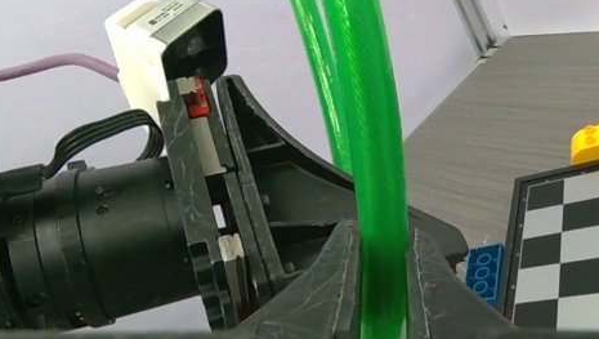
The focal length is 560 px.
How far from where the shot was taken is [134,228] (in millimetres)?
202

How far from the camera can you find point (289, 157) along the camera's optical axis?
0.228 meters

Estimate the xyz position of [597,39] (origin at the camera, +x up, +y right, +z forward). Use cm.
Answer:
(17.3, 39.1, 68.3)

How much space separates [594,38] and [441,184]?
0.303m

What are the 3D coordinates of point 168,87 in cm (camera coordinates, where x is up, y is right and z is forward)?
(3.2, -4.9, 22.7)

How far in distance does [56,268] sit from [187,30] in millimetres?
112

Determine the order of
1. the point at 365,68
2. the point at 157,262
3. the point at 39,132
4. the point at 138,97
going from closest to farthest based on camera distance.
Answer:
the point at 365,68 < the point at 157,262 < the point at 138,97 < the point at 39,132

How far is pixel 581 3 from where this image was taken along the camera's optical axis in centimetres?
71.8

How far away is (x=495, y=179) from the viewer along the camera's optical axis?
0.584 m

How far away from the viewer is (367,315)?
5.07 inches

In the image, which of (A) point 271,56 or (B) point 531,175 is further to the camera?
(A) point 271,56

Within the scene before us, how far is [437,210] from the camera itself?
601 millimetres

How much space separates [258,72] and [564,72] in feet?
1.295

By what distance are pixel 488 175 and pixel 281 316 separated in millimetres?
551

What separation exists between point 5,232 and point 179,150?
0.060 meters

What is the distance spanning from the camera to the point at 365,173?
4.74 inches

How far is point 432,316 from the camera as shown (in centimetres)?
8.5

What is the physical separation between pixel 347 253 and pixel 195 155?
0.097 metres

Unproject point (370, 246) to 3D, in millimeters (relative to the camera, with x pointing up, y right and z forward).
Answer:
(-18, 16, 126)

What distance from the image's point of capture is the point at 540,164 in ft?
1.836

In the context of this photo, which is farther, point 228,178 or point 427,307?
point 228,178

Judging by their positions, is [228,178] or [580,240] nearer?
[228,178]

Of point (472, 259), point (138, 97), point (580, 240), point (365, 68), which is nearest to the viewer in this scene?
point (365, 68)
